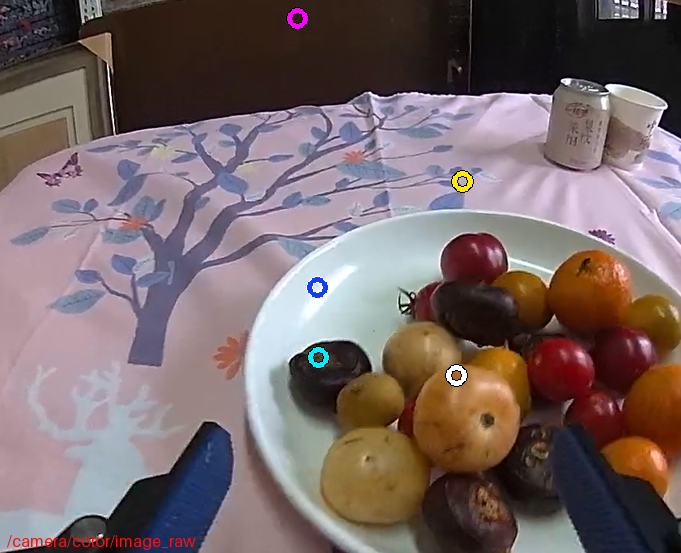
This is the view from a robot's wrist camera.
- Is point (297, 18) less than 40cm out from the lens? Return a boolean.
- False
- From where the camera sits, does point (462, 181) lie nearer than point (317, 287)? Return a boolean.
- False
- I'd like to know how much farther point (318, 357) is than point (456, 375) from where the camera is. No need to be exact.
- Approx. 6cm.
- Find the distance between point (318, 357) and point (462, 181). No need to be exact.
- Approx. 28cm.
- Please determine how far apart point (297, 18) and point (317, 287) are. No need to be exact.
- Approx. 99cm.
